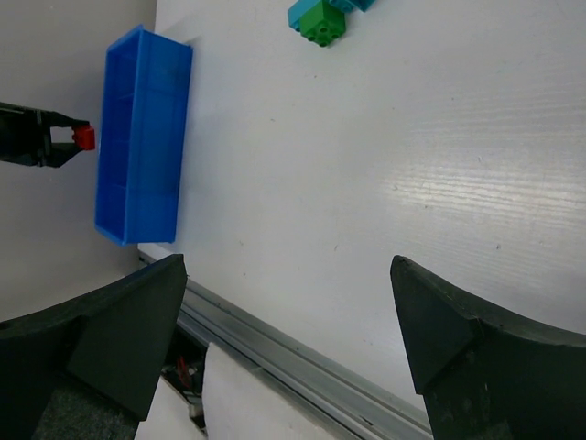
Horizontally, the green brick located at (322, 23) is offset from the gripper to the right.
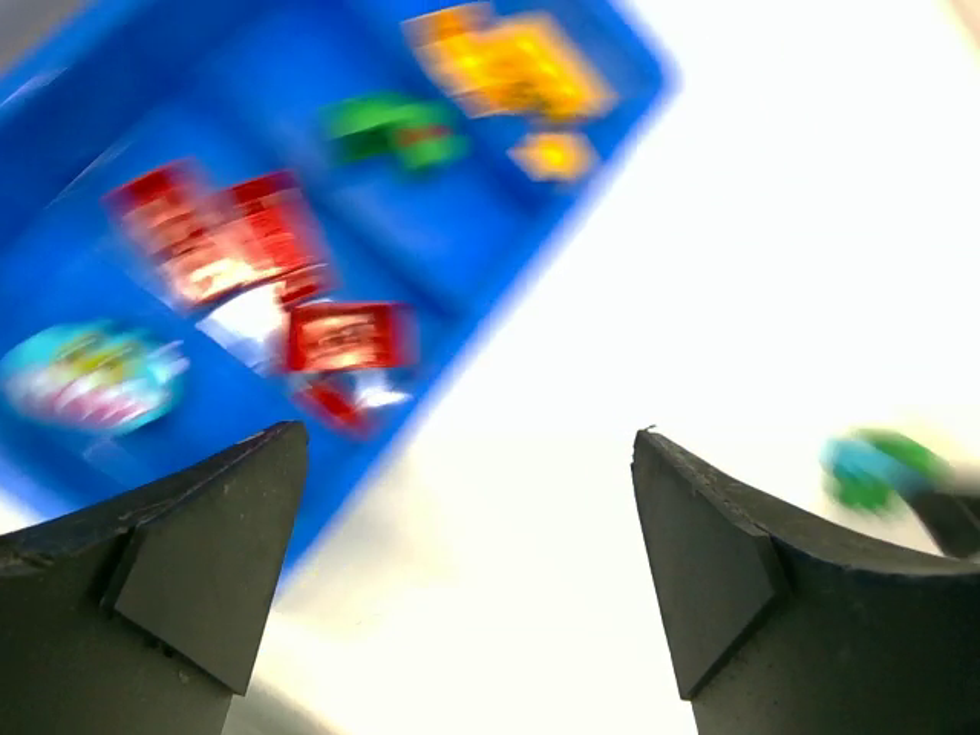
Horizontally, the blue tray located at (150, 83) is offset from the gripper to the left.
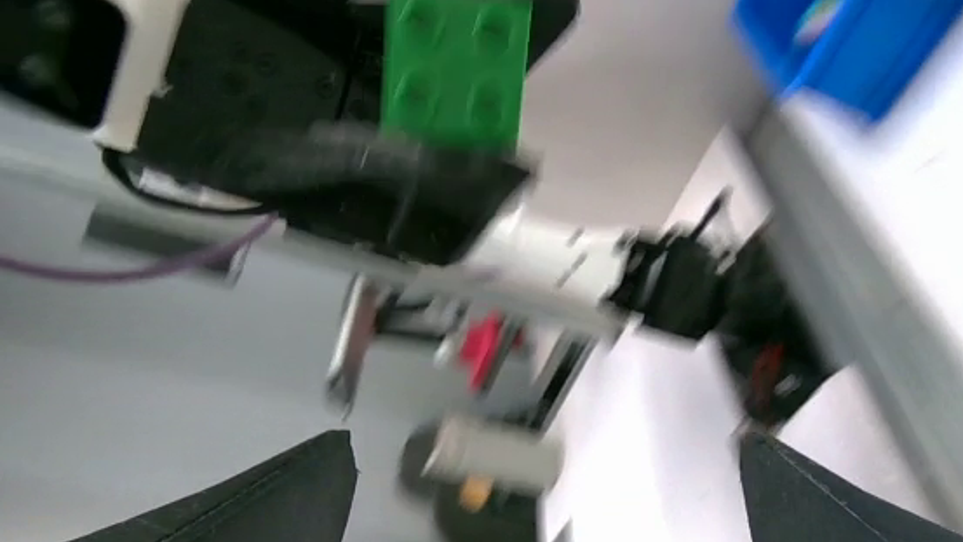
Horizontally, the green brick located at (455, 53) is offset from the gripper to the left.
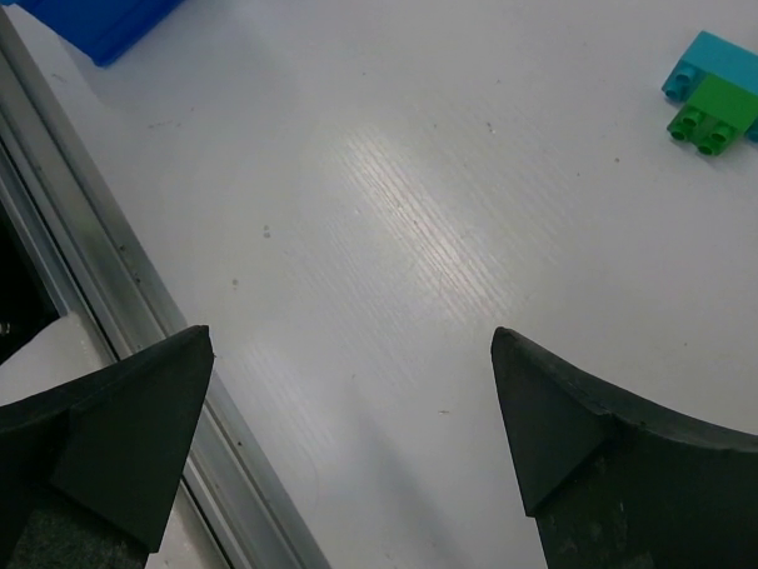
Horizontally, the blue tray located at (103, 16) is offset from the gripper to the left.
